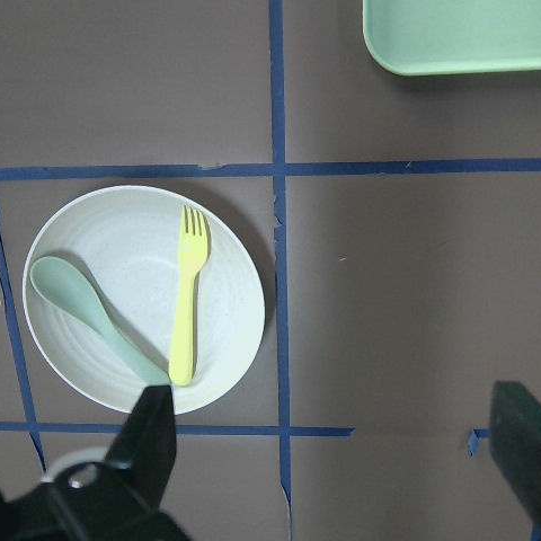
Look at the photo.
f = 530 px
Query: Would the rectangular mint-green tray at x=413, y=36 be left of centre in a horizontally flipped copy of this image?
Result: yes
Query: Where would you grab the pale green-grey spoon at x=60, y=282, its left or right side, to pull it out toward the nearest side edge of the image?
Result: left
